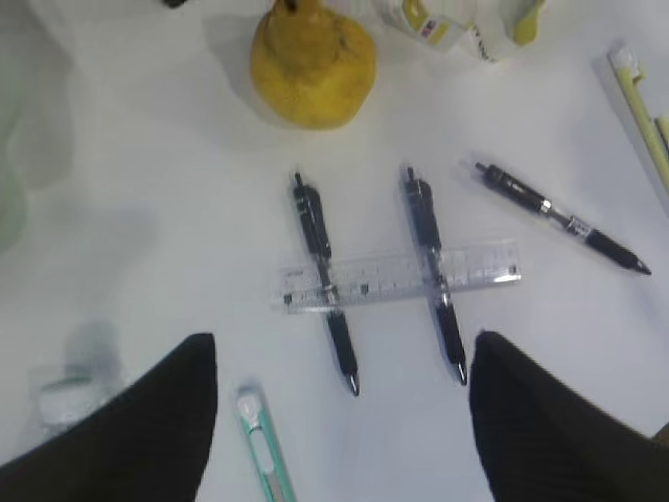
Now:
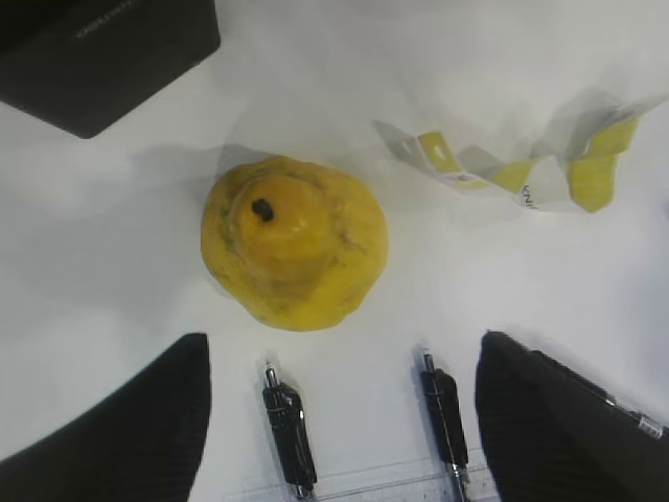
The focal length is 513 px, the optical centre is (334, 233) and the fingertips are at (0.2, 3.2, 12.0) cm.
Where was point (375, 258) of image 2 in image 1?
[365, 64]
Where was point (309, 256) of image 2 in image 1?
[320, 42]
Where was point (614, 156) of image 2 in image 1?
[538, 5]
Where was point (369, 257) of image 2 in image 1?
[361, 62]
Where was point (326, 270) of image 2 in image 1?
[331, 62]
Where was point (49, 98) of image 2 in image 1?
out of view
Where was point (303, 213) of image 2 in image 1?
[315, 10]
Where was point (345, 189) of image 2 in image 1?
[345, 19]
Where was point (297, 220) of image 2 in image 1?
[312, 13]
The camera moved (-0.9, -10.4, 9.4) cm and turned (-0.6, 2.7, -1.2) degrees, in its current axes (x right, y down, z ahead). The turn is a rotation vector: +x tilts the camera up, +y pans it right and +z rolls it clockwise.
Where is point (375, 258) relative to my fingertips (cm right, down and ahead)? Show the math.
Match in image 1: (365, 64)
Lens distortion: small
Corrected for the turn = (365, 64) rotated by (0.6, -2.7, 1.2) degrees = (344, 59)
Parallax in y = 59 - 258 = -199 px
Pixels from centre = 59 - 233 = -174 px
Depth = (focal length * move down - pixels from centre * move ahead) / parallax = (513 * (-10.4) - (-174) * 9.4) / (-199) = (-5335.2 - (-1635.6)) / (-199) = -3699.6 / (-199) = 18.6 cm
Right of the camera = (x - centre x) * depth / focal length = (375 - 334) * 18.6 / 513 = 1.5 cm
Down from the camera = (y - centre y) * depth / focal length = (258 - 233) * 18.6 / 513 = 0.9 cm
Offset = (right, down, depth) - fingertips = (1.5, 0.9, 18.6) - (0.2, 3.2, 12.0) = (1.3, -2.3, 6.6) cm
Would closing now pinch that exact spot? no
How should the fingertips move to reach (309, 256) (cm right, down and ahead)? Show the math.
Match in image 1: (320, 42)
Lens distortion: small
Corrected for the turn = (320, 42) rotated by (0.6, -2.7, 1.2) degrees = (300, 35)
Parallax in y = 35 - 256 = -221 px
Pixels from centre = 35 - 233 = -198 px
Depth = (focal length * move down - pixels from centre * move ahead) / parallax = (513 * (-10.4) - (-198) * 9.4) / (-221) = (-5335.2 - (-1861.2)) / (-221) = -3474 / (-221) = 15.7 cm
Right of the camera = (x - centre x) * depth / focal length = (309 - 334) * 15.7 / 513 = -0.8 cm
Down from the camera = (y - centre y) * depth / focal length = (256 - 233) * 15.7 / 513 = 0.7 cm
Offset = (right, down, depth) - fingertips = (-0.8, 0.7, 15.7) - (0.2, 3.2, 12.0) = (-1.0, -2.5, 3.7) cm
Would closing now pinch that exact spot? no
